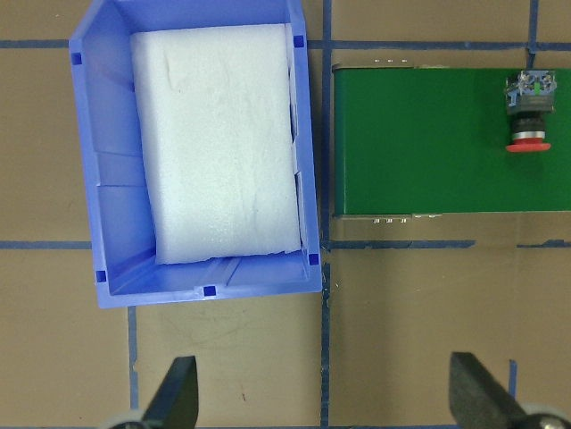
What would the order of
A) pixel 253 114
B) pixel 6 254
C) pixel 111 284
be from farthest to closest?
pixel 6 254 → pixel 253 114 → pixel 111 284

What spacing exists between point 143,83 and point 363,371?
1.415 feet

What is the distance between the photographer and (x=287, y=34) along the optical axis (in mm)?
420

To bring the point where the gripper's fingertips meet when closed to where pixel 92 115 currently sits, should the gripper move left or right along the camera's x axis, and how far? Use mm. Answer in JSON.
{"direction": "left", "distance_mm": 183}

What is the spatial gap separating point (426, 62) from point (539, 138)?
15.6 centimetres

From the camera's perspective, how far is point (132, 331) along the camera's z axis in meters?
0.513

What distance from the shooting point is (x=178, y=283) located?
15.55 inches

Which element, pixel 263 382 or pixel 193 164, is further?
pixel 263 382

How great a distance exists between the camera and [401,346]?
0.519 meters

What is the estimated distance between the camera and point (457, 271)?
51.3 cm

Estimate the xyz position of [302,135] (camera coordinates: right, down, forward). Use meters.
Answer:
(0.012, -0.070, 0.360)

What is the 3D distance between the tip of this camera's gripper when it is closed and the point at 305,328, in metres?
0.365

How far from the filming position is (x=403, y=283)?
0.513 metres

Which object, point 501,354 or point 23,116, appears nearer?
point 23,116

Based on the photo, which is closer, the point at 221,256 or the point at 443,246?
the point at 221,256

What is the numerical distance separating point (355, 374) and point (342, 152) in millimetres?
282

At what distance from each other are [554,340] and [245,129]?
1.527ft

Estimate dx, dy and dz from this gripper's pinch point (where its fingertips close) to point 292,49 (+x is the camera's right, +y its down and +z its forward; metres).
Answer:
(-0.009, -0.201, 0.196)

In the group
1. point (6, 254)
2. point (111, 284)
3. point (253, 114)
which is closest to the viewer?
point (111, 284)

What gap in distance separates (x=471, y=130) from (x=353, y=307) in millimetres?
245

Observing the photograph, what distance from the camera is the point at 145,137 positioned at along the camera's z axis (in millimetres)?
459

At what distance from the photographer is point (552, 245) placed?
51.2cm

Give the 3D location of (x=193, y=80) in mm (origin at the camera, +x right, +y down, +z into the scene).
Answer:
(-105, -150, 458)

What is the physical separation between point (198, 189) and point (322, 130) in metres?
0.162

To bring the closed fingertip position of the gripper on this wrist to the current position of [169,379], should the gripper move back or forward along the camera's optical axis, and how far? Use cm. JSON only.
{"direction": "back", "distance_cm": 3.3}

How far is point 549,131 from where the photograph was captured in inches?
16.98

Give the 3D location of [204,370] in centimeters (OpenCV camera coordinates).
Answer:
(-10.4, 19.3, 51.8)
